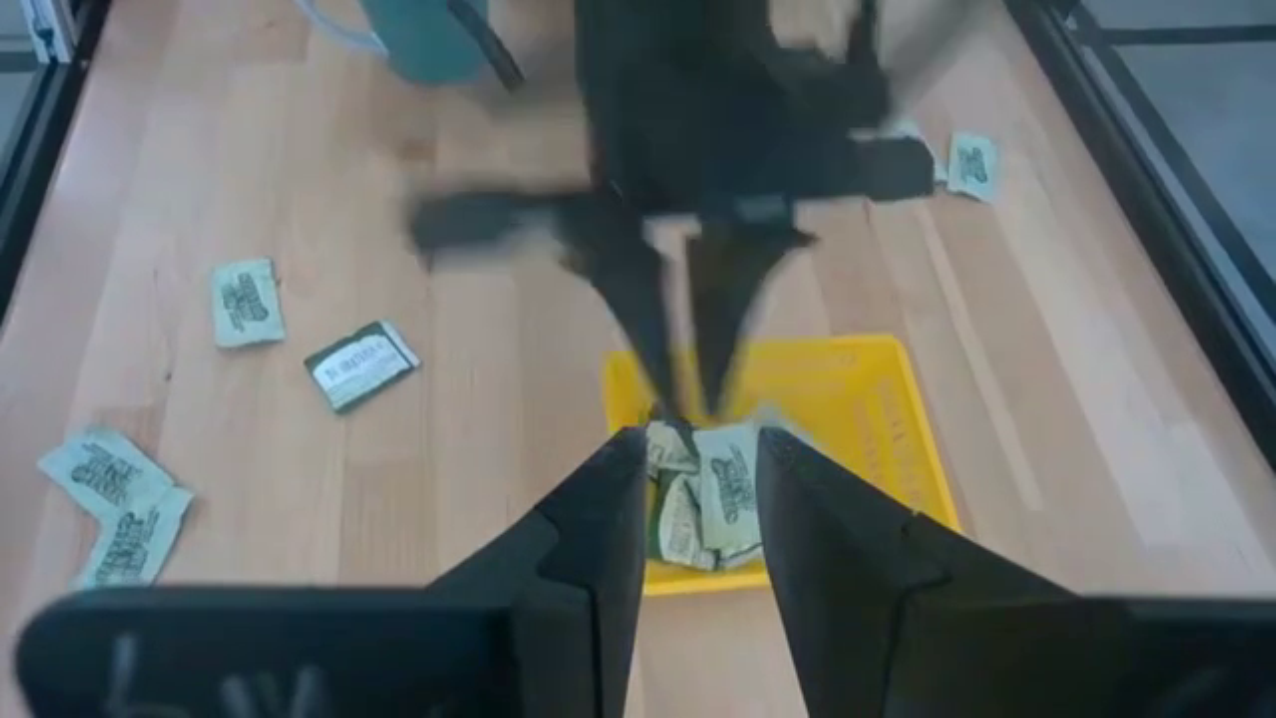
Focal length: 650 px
### Suppose the picture is shown in a mirror. Does the green packet at (x=365, y=361) then appear on the left?
no

### Looking at this photo's reflection in a mirror, which side of the picture is the yellow tray at (x=834, y=379) on, left or right?
left

